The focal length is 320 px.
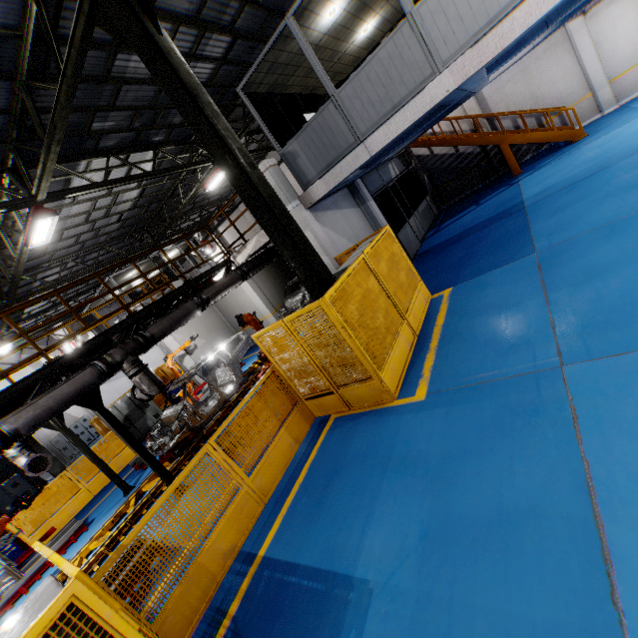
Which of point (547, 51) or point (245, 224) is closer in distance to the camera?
point (547, 51)

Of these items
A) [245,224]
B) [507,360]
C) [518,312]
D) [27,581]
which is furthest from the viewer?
[245,224]

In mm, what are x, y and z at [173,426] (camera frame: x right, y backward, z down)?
(-4190, -9168, 3098)

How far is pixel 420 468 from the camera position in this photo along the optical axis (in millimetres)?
4074

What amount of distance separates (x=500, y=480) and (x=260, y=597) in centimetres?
320

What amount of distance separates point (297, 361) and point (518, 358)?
3690 mm

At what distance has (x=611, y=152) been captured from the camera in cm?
942

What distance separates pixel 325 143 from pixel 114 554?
8.71 meters

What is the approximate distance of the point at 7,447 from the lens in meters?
5.61

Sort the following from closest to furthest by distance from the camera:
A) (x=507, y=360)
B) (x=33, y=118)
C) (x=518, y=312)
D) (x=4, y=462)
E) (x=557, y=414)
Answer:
(x=557, y=414) < (x=507, y=360) < (x=518, y=312) < (x=33, y=118) < (x=4, y=462)

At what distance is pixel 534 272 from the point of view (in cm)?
640

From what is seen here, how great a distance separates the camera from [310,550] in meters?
4.05

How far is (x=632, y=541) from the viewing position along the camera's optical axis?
93.1 inches

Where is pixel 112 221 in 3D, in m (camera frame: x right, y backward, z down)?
(-9.98, -15.42, -4.73)

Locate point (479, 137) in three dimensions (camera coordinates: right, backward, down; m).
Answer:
(7.07, -14.09, -8.00)

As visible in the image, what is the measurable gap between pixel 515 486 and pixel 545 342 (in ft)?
7.62

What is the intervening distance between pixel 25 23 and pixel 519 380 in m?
10.2

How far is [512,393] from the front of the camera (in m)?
4.18

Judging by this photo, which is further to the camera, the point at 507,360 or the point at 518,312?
the point at 518,312

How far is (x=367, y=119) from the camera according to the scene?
7.31 metres

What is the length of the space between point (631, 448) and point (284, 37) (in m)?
9.63

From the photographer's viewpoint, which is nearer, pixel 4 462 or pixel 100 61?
pixel 100 61

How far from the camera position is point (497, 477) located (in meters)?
3.38
